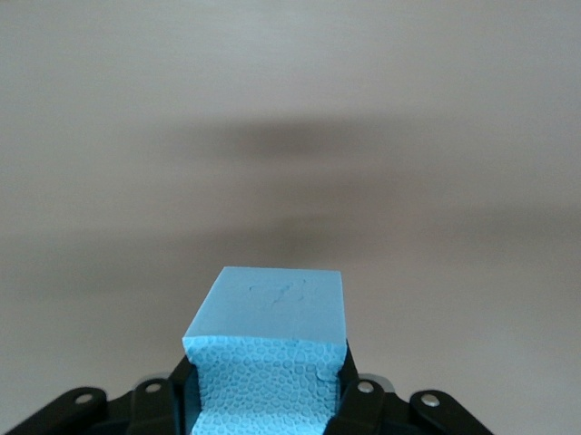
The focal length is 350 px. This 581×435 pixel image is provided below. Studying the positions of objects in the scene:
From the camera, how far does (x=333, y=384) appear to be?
0.412ft

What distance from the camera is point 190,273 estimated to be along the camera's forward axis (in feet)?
1.07

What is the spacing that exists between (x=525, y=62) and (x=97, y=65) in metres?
0.33

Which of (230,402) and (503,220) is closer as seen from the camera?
(230,402)

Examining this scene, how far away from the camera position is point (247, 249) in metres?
0.32

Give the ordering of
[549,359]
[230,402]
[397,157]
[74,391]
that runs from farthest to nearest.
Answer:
1. [549,359]
2. [397,157]
3. [230,402]
4. [74,391]

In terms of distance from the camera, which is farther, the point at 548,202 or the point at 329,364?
the point at 548,202

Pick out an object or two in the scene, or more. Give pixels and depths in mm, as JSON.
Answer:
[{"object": "blue block", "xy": [268, 349], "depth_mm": 126}]

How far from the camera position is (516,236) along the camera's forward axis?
12.62 inches

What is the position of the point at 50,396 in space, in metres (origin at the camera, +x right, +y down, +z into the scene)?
(-0.257, 0.185, 0.369)

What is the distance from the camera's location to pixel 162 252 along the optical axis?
1.042 feet

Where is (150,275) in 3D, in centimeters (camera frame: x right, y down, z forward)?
(-13.3, 5.1, 32.5)

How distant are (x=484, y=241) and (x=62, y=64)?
14.97 inches

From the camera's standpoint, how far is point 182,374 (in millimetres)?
124

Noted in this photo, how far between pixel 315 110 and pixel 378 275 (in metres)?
0.16

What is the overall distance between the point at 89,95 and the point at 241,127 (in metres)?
0.12

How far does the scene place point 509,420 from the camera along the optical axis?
1.296ft

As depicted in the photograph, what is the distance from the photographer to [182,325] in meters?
0.34
